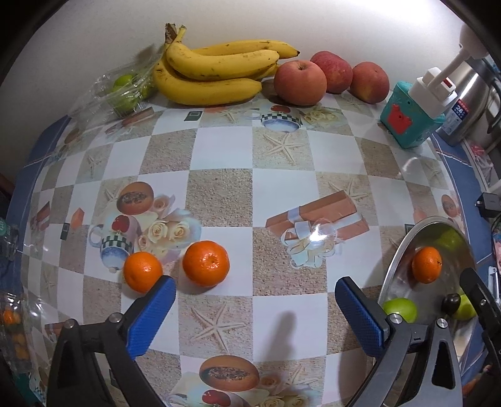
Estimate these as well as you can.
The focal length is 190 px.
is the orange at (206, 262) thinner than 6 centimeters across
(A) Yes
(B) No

(A) Yes

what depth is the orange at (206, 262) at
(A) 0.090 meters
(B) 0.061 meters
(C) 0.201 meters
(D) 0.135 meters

(D) 0.135 meters

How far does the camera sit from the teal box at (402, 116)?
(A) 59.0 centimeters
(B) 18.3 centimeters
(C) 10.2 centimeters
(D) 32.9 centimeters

(B) 18.3 centimeters

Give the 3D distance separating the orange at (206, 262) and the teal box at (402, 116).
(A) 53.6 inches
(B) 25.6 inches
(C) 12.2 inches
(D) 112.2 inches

(C) 12.2 inches

